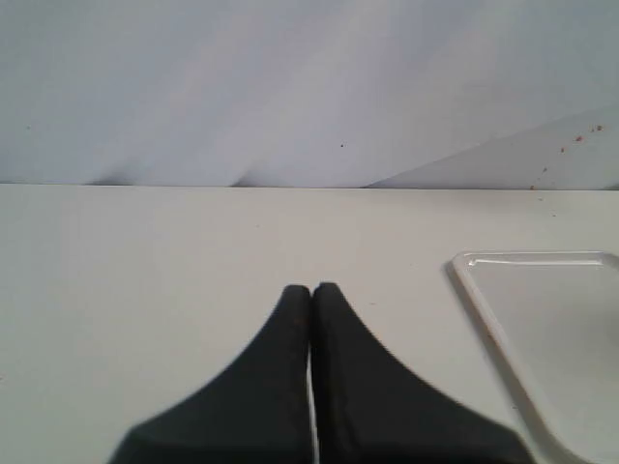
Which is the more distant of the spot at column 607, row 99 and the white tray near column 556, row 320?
the spot at column 607, row 99

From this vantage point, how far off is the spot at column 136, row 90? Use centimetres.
61.6 cm

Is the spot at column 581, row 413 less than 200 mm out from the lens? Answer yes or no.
no

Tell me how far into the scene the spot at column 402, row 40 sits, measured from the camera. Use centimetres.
59.5 cm

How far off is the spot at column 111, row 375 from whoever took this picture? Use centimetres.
36.9 cm

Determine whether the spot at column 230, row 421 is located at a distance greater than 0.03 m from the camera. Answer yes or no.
yes

